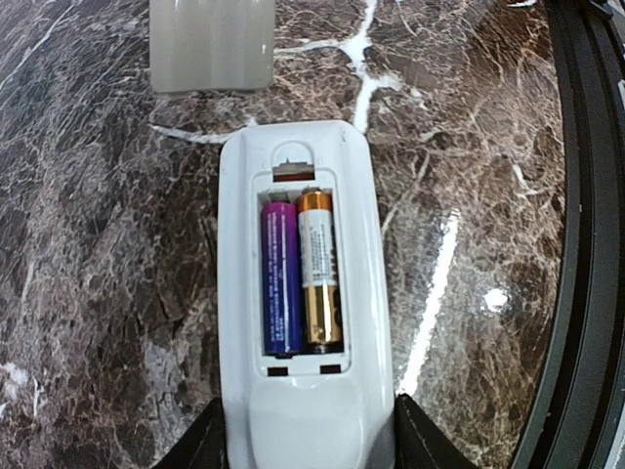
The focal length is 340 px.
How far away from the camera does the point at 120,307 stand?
106 mm

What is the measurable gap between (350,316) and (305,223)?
28mm

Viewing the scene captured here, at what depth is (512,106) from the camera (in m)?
0.13

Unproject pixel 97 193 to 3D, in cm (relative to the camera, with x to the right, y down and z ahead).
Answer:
(-8.6, -1.7, 12.0)

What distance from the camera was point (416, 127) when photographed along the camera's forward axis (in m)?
0.12

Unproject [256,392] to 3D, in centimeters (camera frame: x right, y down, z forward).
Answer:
(-1.2, 4.0, 8.0)

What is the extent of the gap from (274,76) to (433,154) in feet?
0.24

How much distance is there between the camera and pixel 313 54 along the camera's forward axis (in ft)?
0.45

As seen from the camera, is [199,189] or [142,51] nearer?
[199,189]

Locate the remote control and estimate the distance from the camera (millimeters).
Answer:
(240, 244), 93 millimeters

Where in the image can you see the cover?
(210, 44)

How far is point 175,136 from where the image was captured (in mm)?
126

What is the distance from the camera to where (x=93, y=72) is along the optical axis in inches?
5.61

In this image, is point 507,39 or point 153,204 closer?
point 153,204

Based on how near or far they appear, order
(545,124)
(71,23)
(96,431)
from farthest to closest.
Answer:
(71,23) > (545,124) > (96,431)

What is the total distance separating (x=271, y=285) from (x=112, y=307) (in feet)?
0.21

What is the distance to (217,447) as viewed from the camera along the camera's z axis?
75mm

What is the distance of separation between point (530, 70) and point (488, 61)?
1.09 inches

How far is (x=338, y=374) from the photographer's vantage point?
8.1 centimetres
